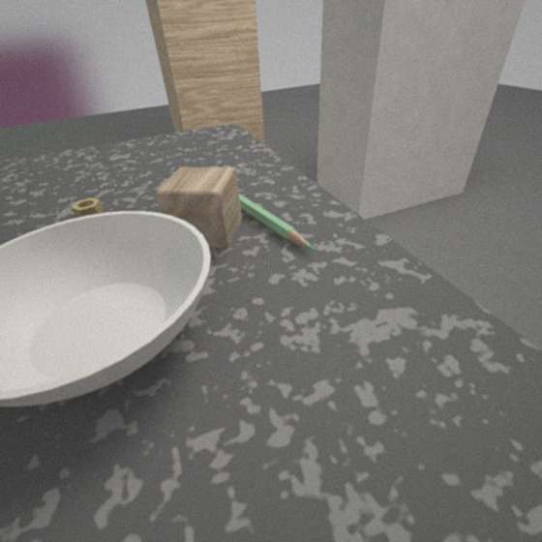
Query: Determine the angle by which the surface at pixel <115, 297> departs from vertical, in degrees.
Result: About 90°.
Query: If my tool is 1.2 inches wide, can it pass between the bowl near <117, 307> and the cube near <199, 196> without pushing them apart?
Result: No.
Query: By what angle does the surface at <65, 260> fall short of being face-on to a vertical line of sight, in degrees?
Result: About 51°.
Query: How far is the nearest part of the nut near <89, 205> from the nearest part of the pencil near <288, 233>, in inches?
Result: About 3.7 inches.
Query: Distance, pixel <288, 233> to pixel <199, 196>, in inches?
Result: About 2.5 inches.
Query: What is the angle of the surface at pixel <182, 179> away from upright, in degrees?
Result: About 90°.
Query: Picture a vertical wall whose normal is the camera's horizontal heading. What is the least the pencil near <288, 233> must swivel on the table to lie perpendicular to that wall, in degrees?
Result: About 33°.
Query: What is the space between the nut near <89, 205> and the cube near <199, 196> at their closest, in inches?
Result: About 3.2 inches.
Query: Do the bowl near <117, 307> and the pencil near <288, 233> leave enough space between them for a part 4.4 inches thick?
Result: No.
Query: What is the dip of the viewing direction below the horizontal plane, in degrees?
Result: About 38°.
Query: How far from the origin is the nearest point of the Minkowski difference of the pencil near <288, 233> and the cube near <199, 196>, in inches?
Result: About 0.2 inches.
